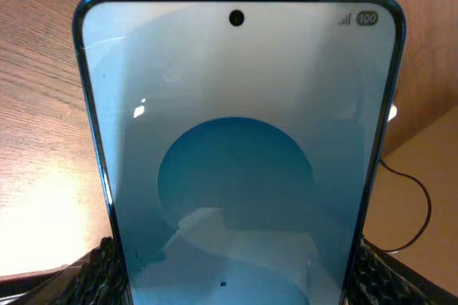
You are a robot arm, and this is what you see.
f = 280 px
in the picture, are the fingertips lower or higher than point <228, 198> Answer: lower
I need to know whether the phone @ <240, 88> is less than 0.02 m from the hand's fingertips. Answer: no
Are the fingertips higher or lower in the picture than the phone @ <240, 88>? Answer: lower
